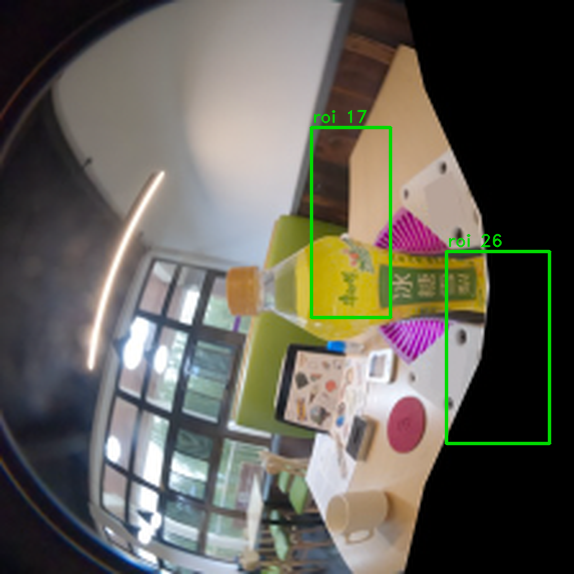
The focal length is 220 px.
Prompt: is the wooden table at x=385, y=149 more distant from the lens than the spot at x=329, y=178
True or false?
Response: false

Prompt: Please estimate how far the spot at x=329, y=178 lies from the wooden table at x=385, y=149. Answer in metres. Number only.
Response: 0.619

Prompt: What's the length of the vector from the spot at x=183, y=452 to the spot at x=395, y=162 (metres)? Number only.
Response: 3.459

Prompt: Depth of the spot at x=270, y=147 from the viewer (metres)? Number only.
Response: 1.084

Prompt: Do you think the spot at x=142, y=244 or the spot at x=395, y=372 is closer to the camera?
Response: spot at x=395, y=372

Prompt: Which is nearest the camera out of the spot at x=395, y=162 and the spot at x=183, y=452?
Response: spot at x=395, y=162

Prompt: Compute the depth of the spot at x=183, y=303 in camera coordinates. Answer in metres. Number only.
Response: 2.959

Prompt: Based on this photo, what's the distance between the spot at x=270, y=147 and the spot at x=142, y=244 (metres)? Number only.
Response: 2.671

